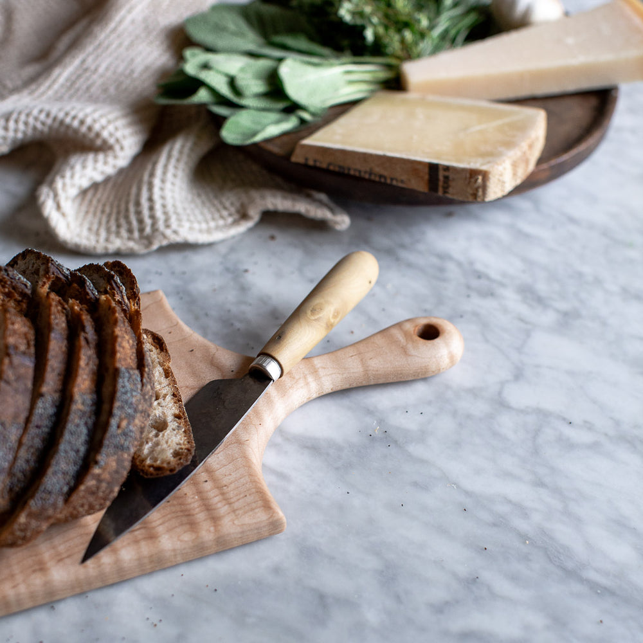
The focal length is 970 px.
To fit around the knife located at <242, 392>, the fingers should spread 0.9 inches.
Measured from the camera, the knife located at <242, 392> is 19.3 inches away.
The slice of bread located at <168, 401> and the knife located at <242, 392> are 1.5 inches apart.
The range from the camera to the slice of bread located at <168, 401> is 18.9 inches.
